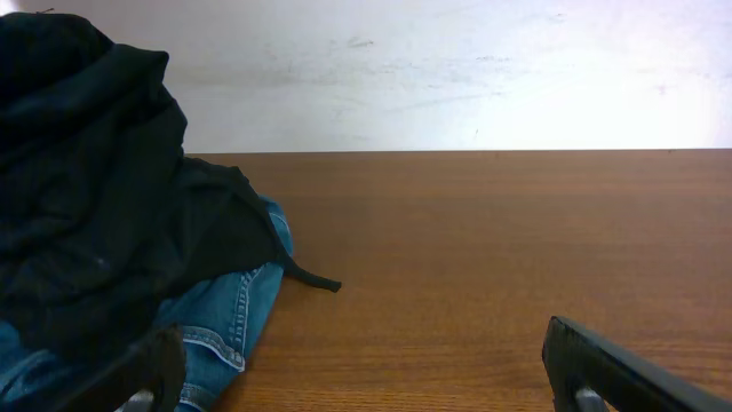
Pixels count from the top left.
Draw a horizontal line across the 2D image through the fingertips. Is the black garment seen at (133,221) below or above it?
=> above
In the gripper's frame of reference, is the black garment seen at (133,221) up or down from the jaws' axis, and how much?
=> down by 0.025 m
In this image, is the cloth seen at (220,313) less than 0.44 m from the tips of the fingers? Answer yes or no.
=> yes
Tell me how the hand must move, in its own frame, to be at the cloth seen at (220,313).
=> left by 0.116 m, down by 0.131 m and forward by 0.154 m
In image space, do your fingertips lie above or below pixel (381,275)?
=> below
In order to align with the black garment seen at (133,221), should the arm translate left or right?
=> left
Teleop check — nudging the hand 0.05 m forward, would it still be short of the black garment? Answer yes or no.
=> yes
